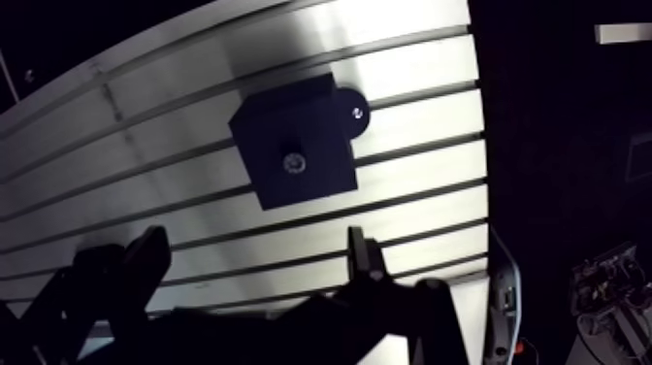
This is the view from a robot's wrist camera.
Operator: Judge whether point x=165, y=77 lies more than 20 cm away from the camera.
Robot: Yes.
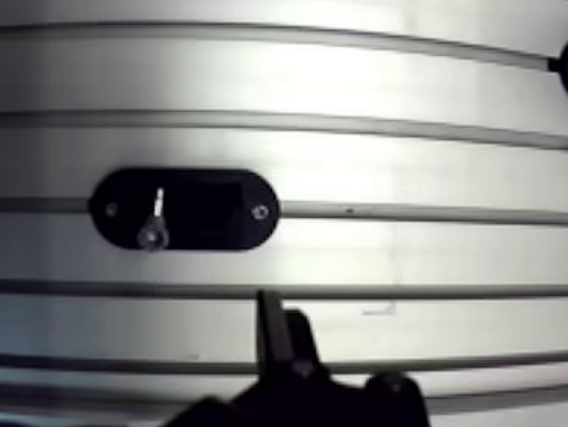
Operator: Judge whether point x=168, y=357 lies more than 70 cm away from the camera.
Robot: No.
